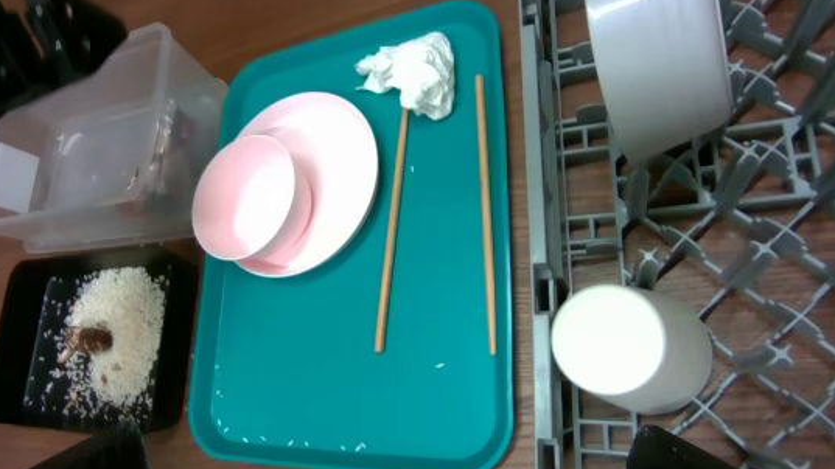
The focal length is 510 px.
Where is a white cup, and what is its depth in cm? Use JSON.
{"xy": [632, 348], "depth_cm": 24.8}
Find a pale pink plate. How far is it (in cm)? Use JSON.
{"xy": [314, 121], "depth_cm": 49.1}
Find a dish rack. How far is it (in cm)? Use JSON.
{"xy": [736, 224], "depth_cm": 32.9}
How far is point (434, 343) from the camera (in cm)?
40.2
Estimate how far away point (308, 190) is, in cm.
45.9
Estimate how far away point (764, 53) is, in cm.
34.9
